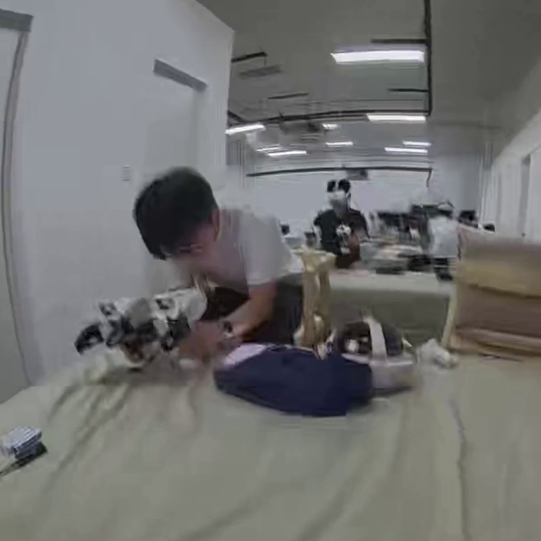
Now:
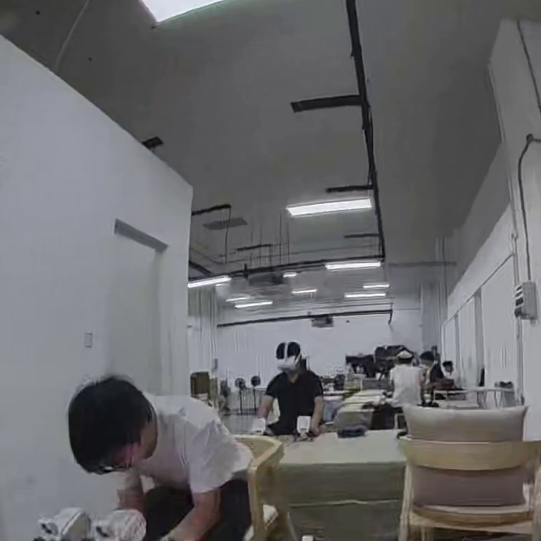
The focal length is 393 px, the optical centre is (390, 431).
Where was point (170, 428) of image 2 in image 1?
[233, 220]
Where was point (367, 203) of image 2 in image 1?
[418, 56]
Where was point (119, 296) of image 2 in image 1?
[157, 133]
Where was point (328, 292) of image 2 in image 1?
[366, 145]
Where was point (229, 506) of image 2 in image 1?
[283, 303]
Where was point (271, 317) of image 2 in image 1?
[304, 167]
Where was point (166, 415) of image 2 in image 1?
[229, 209]
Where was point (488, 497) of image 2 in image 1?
[530, 326]
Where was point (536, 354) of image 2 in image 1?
out of view
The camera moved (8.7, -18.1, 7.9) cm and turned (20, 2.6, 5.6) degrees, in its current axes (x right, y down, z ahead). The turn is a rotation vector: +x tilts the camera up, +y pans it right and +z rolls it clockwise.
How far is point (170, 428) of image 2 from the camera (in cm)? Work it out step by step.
Match in image 1: (233, 220)
Lens distortion: too large to triangulate
Depth by eye ≈ 100.2 cm
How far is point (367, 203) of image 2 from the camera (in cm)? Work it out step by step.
Match in image 1: (418, 56)
Lens distortion: too large to triangulate
Depth by eye ≈ 497.0 cm
